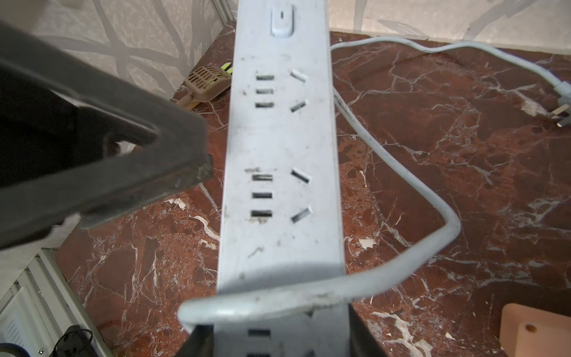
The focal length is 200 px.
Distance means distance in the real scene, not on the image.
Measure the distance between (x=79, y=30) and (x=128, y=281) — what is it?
0.454 metres

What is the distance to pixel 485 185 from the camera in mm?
266

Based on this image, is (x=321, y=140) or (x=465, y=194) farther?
(x=465, y=194)

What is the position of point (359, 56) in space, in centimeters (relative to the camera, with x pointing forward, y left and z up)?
(40.4, -16.3, 23.3)

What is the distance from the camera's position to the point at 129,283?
35.9cm

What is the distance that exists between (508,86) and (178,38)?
2.270 ft

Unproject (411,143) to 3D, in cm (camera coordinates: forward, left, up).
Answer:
(31.3, -20.7, 5.3)

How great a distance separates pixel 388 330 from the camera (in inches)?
9.41

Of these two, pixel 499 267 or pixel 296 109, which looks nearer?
pixel 296 109

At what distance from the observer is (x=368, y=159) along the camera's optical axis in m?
0.322

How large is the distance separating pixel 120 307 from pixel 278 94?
448 mm

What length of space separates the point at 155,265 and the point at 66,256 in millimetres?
242

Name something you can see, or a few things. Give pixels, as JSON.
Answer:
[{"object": "cord", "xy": [450, 225]}]

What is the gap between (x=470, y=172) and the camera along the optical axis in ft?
0.907

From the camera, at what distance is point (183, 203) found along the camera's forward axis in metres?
0.390

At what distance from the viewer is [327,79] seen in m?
0.090

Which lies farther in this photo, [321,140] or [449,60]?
[449,60]

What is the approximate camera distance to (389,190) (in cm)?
29.6
